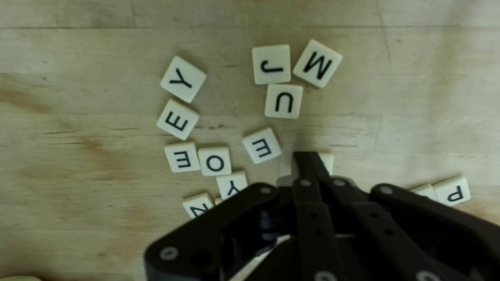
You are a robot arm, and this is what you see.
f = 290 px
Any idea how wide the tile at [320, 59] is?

19 mm

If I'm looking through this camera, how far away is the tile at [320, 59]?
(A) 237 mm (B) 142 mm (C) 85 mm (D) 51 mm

B

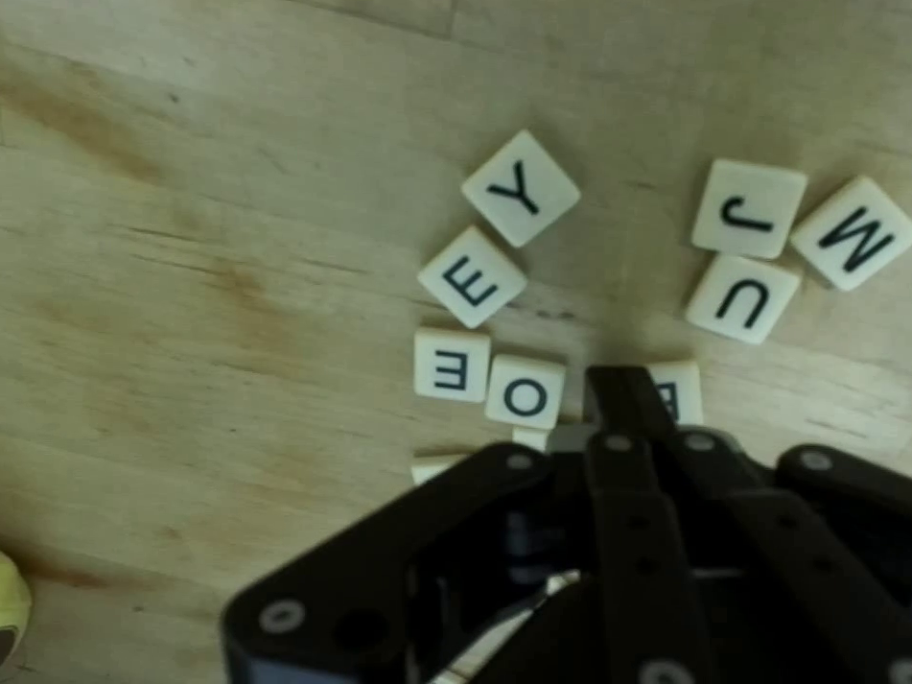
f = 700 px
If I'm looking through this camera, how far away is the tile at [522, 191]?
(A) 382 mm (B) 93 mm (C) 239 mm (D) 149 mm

D

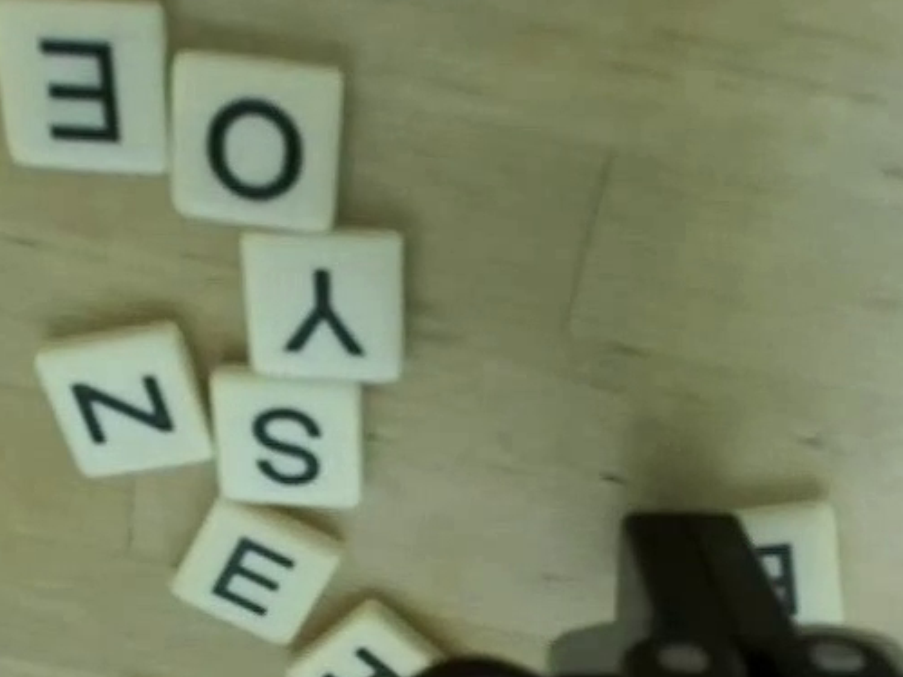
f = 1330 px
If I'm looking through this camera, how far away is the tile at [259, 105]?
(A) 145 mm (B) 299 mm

A

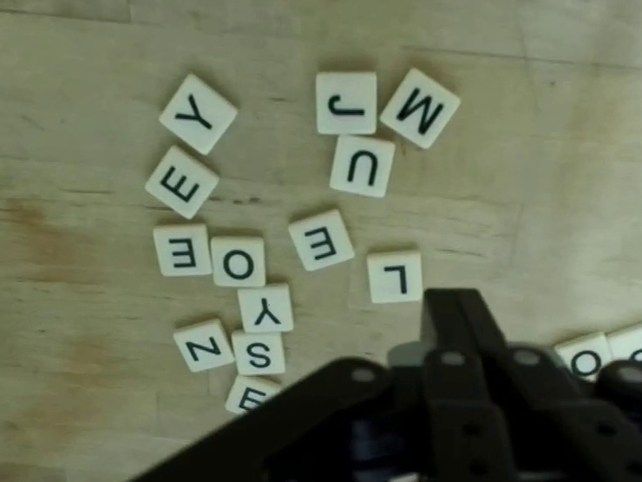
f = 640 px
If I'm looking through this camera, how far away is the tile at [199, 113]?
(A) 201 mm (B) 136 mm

A

